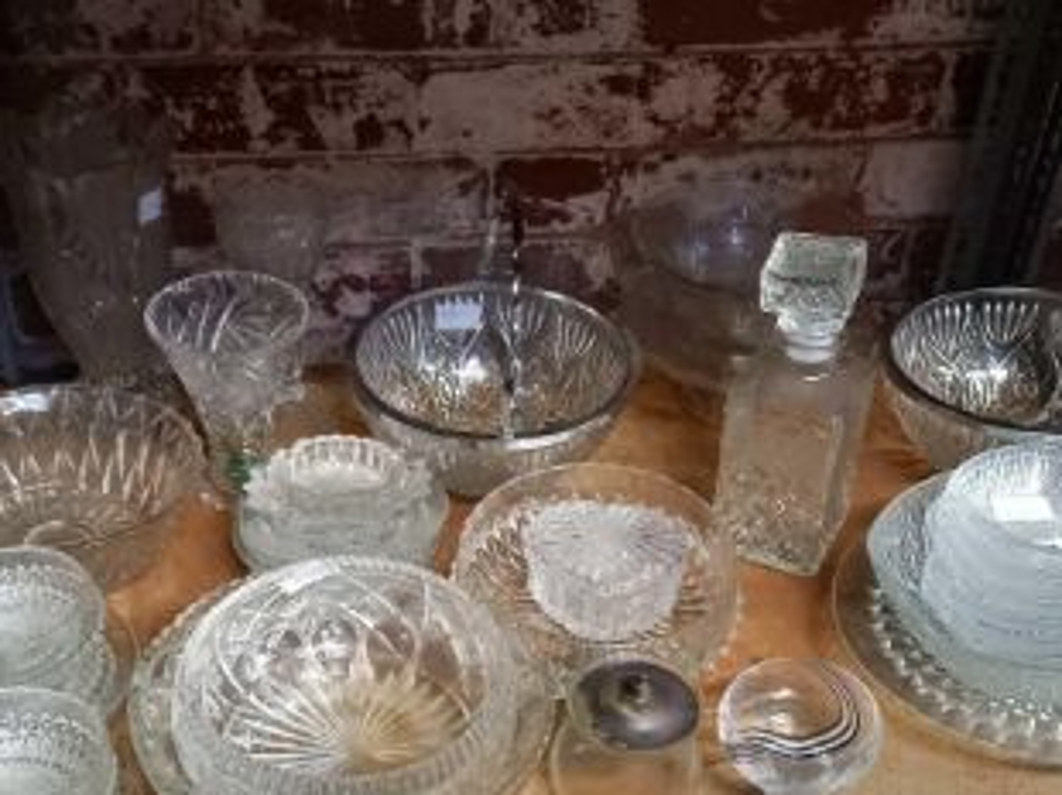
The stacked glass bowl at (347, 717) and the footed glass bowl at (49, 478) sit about 0.31 m from each other.
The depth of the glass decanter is 1.32 m.
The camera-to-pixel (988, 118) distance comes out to 1.52 m.
